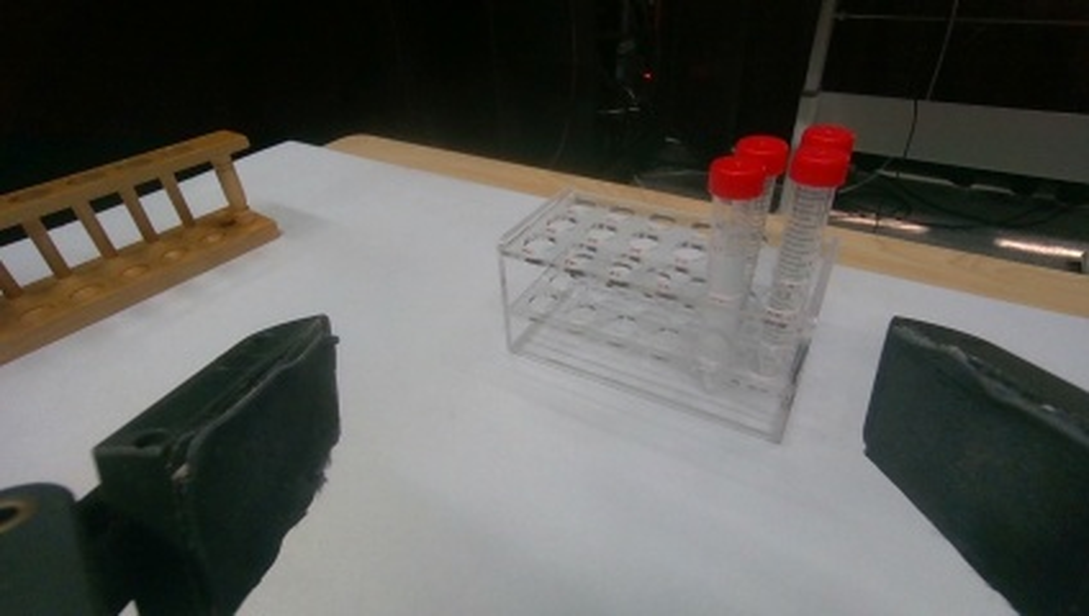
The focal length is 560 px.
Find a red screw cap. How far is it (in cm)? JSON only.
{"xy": [818, 165], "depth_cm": 21.8}
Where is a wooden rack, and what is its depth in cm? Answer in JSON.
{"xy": [50, 306], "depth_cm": 37.2}
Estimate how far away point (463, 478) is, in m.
0.258
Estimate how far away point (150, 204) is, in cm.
54.0
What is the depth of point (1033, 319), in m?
0.326
